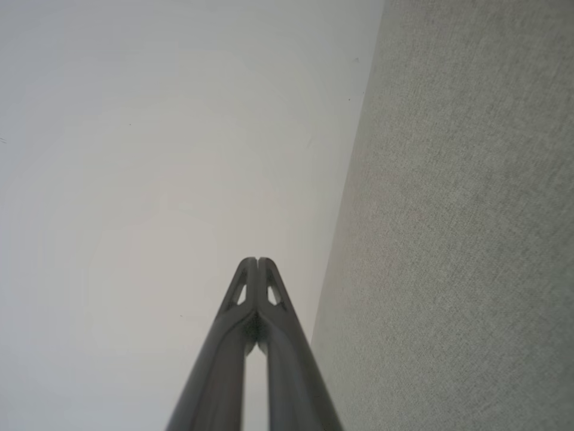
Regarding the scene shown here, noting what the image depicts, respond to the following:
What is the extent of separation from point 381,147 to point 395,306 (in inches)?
5.44

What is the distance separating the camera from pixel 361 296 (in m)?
0.32

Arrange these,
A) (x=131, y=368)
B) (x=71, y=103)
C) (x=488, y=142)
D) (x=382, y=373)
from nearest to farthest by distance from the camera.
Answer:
(x=488, y=142) → (x=382, y=373) → (x=71, y=103) → (x=131, y=368)

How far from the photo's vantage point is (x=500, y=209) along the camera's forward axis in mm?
154

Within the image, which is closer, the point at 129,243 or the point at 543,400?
the point at 543,400

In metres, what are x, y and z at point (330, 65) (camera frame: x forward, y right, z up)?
(0.515, 0.074, 0.257)

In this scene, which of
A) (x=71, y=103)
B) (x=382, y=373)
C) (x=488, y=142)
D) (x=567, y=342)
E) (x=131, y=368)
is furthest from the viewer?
(x=131, y=368)

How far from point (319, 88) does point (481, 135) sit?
40.9 centimetres

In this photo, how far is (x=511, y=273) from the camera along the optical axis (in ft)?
0.48

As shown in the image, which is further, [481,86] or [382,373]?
[382,373]

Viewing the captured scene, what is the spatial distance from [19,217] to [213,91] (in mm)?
447

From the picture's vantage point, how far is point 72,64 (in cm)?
44.9

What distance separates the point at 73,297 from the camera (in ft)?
1.97

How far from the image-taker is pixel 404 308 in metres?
0.23

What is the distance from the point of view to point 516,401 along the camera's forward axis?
0.14 m

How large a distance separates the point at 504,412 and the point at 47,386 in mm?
970

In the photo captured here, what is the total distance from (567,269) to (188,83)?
528mm

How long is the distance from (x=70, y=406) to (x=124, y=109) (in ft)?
2.67

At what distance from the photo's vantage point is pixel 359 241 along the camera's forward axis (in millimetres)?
324

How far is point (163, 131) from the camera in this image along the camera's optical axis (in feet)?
1.70

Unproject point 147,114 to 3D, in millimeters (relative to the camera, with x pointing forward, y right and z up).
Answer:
(502, -249, 181)

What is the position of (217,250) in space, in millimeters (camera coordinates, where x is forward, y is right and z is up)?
(608, -145, -74)

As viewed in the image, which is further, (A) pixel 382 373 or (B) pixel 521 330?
(A) pixel 382 373
